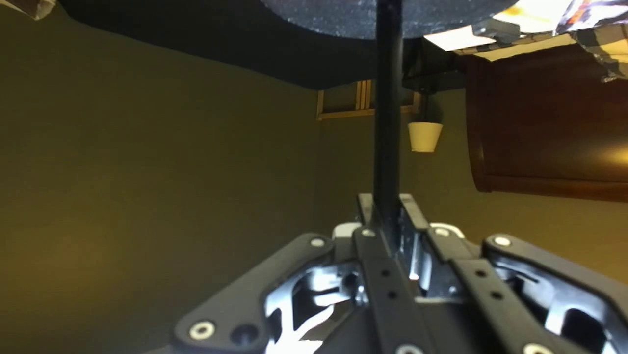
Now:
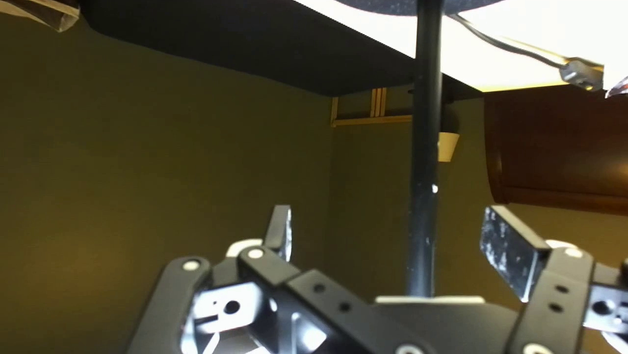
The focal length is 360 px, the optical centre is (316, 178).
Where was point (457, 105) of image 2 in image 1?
[440, 96]
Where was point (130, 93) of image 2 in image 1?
[111, 83]
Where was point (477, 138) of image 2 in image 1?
[459, 128]
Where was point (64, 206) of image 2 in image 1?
[43, 198]
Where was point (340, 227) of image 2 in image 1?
[326, 220]
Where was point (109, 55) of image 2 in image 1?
[89, 45]
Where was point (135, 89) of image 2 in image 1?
[116, 80]
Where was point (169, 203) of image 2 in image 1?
[152, 195]
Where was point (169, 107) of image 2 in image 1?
[151, 99]
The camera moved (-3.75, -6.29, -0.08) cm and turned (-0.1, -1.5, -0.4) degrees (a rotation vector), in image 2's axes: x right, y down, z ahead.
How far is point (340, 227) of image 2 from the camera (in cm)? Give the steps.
Same point in image 1: (326, 220)
Lens distortion: small
With the camera's turn undone = (326, 220) rotated by (0.1, 1.5, 0.4) degrees = (335, 220)
Parallax in y = 220 - 227 = -7 px, too small to triangulate
Depth by eye ≈ 326.0 cm
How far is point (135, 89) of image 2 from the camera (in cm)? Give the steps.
Same point in image 1: (116, 80)
Lens distortion: small
With the camera's turn undone = (116, 80) rotated by (0.1, 1.5, 0.4) degrees = (129, 79)
Parallax in y = 79 - 89 = -10 px
Pixels from centre = 79 - 178 = -99 px
Depth = (focal length · move down - pixels from centre · move ahead) / parallax = (360 · (-6.29) - (-99) · (-0.08)) / (-10) = (-2264.4 - 7.92) / (-10) = -2272.32 / (-10) = 227.2 cm
